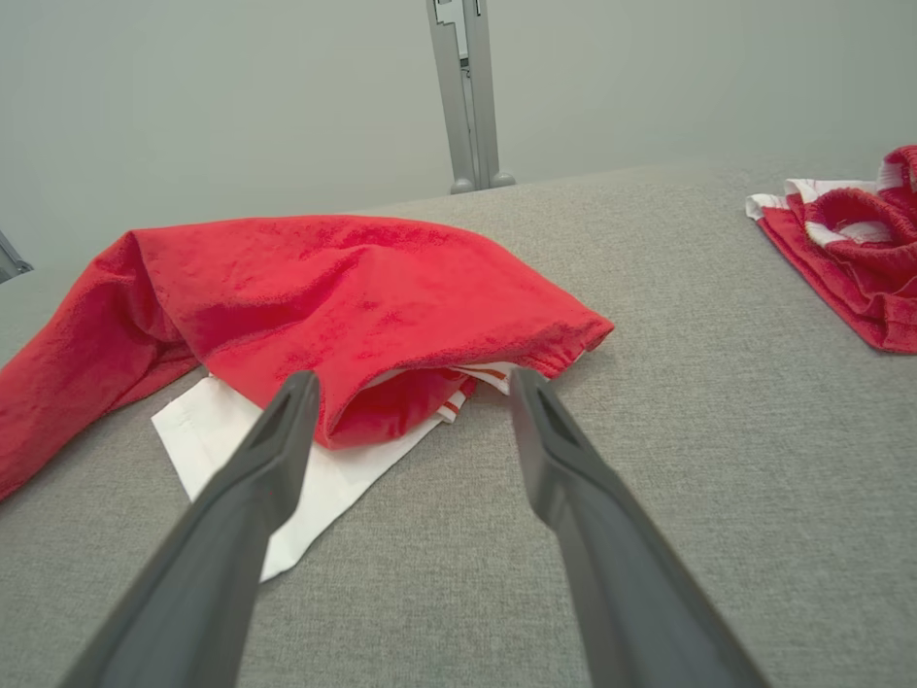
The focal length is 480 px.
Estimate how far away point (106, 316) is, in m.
0.278
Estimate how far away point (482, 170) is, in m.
0.809
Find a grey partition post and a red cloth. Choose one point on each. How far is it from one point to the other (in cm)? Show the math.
Grey partition post: pixel (462, 86), depth ≈ 72.8 cm
Red cloth: pixel (351, 296), depth ≈ 25.1 cm
Gap in the image plane ≈ 39.3 cm
Depth gap = 72.8 − 25.1 = 47.7 cm
Distance = √(gap in the image plane² + depth gap²) = √(39.3² + 47.7²) = 61.8 cm
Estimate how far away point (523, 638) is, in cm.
17.3
